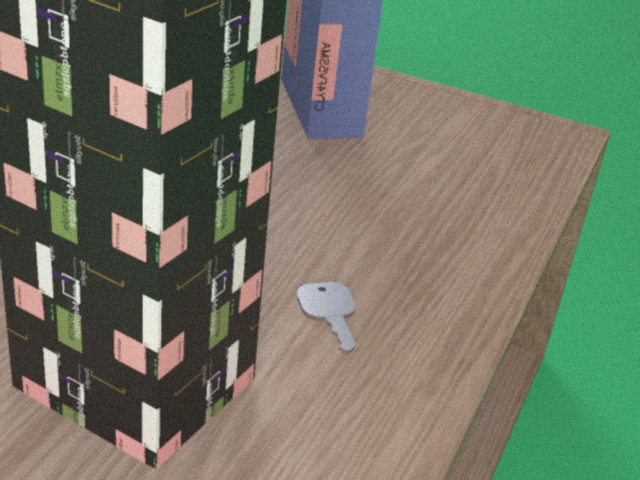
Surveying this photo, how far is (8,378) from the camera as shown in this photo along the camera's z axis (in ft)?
1.38

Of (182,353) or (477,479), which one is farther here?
(477,479)

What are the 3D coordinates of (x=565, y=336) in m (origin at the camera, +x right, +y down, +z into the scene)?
(0.205, 0.081, 0.824)

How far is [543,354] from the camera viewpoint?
0.78 meters

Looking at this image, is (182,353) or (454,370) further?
(454,370)

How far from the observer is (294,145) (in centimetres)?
62.1

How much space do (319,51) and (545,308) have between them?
0.29 metres

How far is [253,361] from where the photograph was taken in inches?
16.86

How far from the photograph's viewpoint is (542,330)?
0.77 m

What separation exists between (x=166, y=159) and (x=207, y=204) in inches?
1.42

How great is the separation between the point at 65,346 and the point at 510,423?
41.9 centimetres

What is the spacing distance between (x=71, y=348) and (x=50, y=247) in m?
0.04

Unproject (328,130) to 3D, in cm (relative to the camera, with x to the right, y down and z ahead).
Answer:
(0.5, -7.0, 62.9)

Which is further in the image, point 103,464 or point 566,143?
point 566,143

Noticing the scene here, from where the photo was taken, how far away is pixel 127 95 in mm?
305

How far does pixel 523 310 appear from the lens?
500 mm

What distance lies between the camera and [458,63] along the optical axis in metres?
1.28
